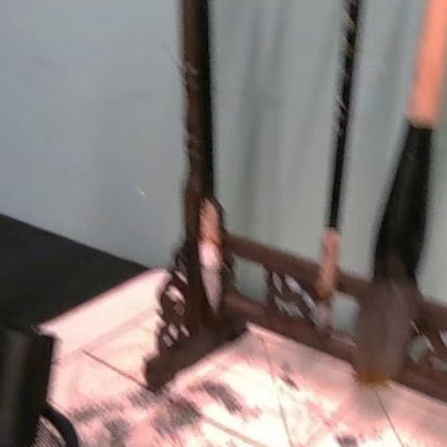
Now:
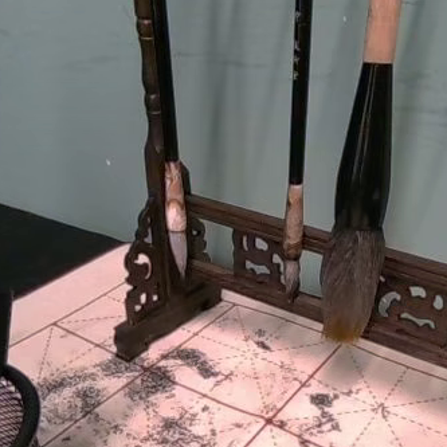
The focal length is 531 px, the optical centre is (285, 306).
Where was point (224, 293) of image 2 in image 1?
[251, 324]
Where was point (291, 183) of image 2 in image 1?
[327, 228]
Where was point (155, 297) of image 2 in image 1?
[186, 331]
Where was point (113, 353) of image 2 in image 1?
[141, 384]
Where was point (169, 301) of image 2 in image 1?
[198, 334]
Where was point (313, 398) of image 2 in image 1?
[340, 439]
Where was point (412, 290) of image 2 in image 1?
[443, 336]
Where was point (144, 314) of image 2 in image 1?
[174, 347]
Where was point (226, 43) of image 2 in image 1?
[264, 84]
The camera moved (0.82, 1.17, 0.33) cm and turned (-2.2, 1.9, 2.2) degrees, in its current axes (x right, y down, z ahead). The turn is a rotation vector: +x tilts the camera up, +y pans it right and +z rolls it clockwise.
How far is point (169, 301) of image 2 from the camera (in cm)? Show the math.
In image 1: (198, 334)
Lens distortion: small
Without the rotation = (198, 334) rotated by (2.2, -1.9, -2.2) degrees = (181, 317)
Disparity in y = 317 - 301 = 16 px
Pixels from centre = 317 - 306 = 11 px
Depth = (focal length × move down - pixels from centre × move ahead) / disparity = (531 × 1.17 - 11 × 0.33) / 16 = (621.27 - 3.63) / 16 = 617.64 / 16 = 38.6 cm
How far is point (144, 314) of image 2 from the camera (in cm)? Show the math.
In image 1: (174, 347)
Lens distortion: small
Without the rotation = (174, 347) rotated by (2.2, -1.9, -2.2) degrees = (157, 331)
Disparity in y = 331 - 314 = 17 px
Pixels from centre = 331 - 306 = 25 px
Depth = (focal length × move down - pixels from centre × move ahead) / disparity = (531 × 1.17 - 25 × 0.33) / 17 = (621.27 - 8.25) / 17 = 613.02 / 17 = 36.1 cm
